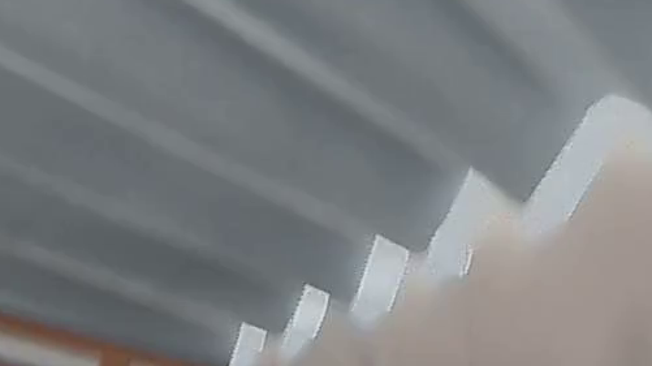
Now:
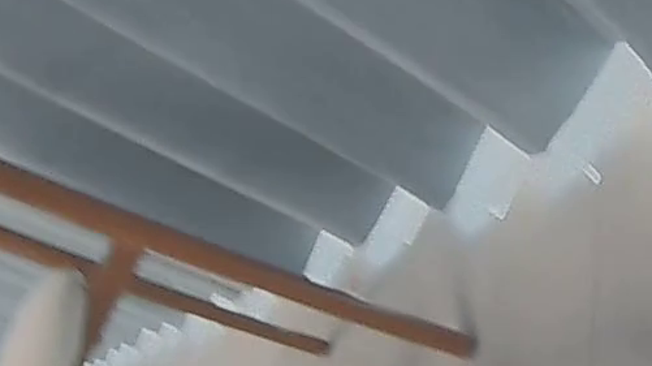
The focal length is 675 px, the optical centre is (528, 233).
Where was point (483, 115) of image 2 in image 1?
[368, 236]
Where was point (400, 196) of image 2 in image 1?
[306, 301]
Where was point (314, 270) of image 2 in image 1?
[235, 363]
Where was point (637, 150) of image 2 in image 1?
[492, 249]
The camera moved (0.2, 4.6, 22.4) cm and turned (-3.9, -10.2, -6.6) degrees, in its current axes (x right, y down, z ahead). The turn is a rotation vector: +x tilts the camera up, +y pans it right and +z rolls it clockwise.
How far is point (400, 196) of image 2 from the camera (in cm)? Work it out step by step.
Same point in image 1: (306, 301)
Lens distortion: too large to triangulate
Depth by eye ≈ 98.6 cm
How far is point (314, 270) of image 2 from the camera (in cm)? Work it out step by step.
Same point in image 1: (235, 363)
Lens distortion: too large to triangulate
Depth by eye ≈ 111.0 cm
